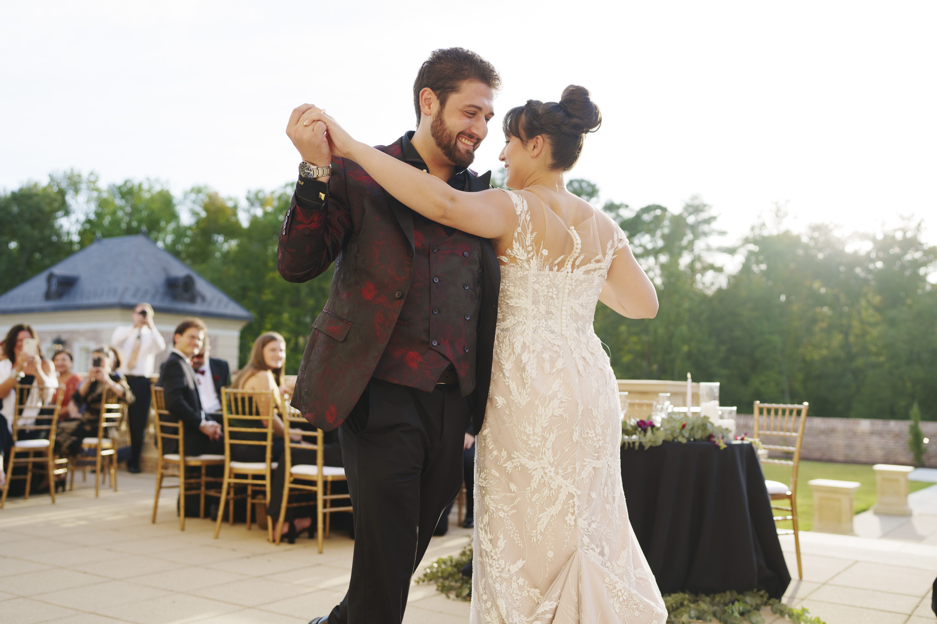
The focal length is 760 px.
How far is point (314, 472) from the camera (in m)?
5.480
